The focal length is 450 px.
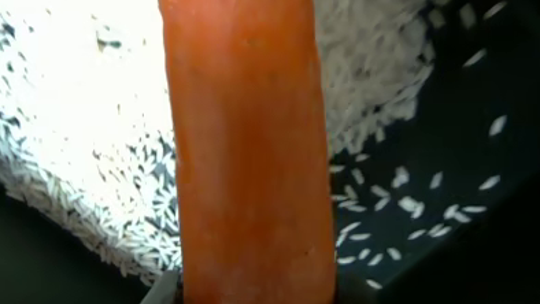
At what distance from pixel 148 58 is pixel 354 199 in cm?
8.6

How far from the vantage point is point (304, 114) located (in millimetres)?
72

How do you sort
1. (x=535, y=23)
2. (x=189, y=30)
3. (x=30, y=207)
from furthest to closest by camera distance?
1. (x=30, y=207)
2. (x=535, y=23)
3. (x=189, y=30)

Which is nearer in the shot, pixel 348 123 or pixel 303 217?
pixel 303 217

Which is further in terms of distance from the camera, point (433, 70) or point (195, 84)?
point (433, 70)

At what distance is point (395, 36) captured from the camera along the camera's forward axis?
13.7cm

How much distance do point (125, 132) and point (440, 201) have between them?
11.4 centimetres

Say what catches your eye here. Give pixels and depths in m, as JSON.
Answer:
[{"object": "carrot", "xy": [239, 125], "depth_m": 0.069}, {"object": "rice", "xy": [69, 54], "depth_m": 0.142}]

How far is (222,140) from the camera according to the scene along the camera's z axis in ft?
0.227

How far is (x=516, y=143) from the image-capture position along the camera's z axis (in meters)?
0.151

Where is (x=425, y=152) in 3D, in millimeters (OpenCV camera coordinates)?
(53, 0, 153)

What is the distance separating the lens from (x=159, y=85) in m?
0.145

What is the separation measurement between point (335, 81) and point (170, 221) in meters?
0.079

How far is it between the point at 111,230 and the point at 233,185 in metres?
0.115

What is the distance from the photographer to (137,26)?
138 mm

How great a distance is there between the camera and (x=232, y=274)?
71 millimetres

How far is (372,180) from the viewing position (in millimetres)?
157

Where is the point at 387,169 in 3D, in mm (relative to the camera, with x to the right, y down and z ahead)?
(41, 6, 155)
